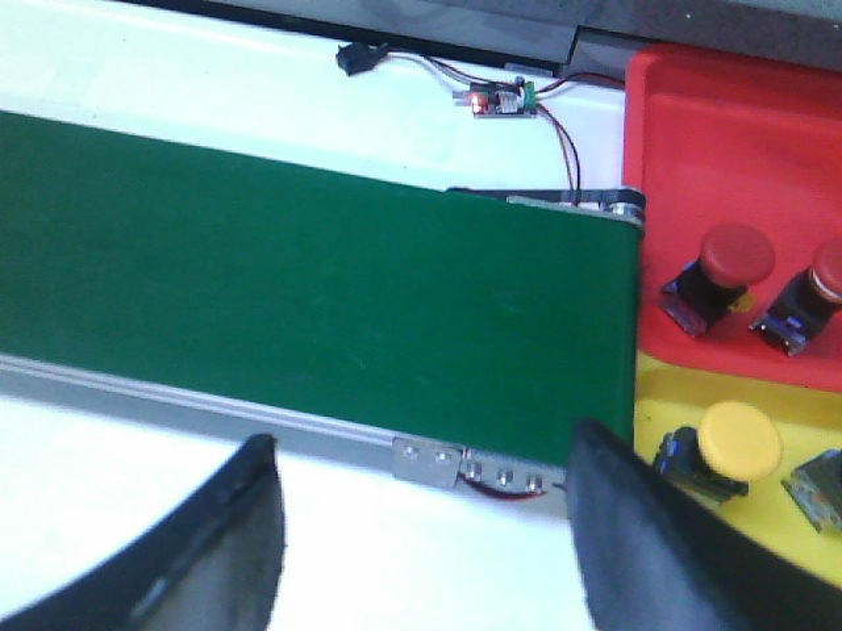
**Question:** my fingertips and the red-capped push button located at (738, 255), less than 60cm apart?
**Answer:** Yep

**Question:** Gripper aimed at the long green conveyor belt located at (461, 318), within 3.9cm?
**Answer:** Nope

**Question:** What's the distance from my viewpoint to the yellow-capped push button located at (741, 446)?
**Answer:** 29.9cm

**Question:** In the direction the gripper is pointing, how far off is the long green conveyor belt located at (461, 318)?
**Answer:** 20.9cm

**Question:** The yellow-capped push button located at (741, 446), left of the hand or right of it?
**Answer:** Right

**Question:** Left or right of the claw is the yellow plastic tray located at (674, 395)?
**Answer:** Right

**Question:** What is the projected distance from the fingertips to the yellow plastic tray located at (674, 395) along the approach direction?
**Answer:** 24.4cm

